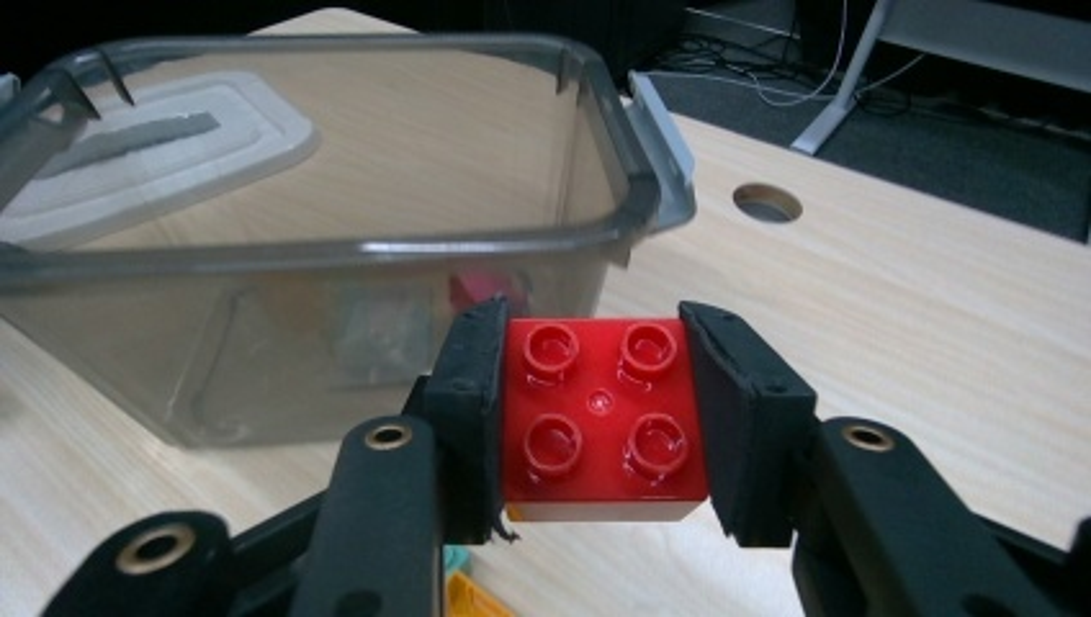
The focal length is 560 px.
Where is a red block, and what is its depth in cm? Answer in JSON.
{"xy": [603, 456], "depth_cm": 9.0}
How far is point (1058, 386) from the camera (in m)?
0.30
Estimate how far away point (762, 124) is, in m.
1.77
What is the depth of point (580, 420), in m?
0.09
